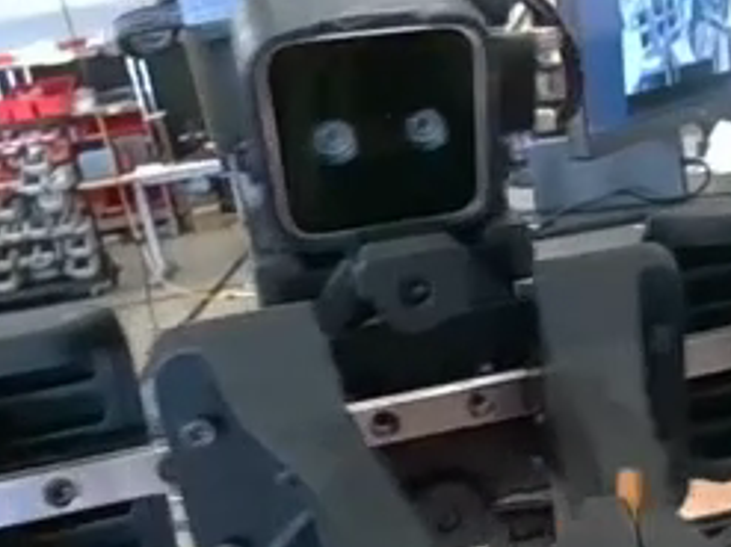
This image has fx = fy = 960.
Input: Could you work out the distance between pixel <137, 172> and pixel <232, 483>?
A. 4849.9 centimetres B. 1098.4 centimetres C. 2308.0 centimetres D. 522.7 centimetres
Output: D.
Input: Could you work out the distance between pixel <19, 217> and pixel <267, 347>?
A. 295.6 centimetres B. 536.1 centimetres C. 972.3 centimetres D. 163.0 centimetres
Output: B.
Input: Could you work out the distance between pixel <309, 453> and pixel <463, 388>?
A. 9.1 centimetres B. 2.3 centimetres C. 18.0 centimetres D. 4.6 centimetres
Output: D.
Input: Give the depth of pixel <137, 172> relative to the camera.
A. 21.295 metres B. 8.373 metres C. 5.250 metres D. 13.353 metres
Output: C.
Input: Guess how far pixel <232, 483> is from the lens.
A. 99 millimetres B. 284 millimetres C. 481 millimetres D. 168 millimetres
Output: D.
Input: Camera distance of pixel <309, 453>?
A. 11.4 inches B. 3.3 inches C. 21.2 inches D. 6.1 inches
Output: D.
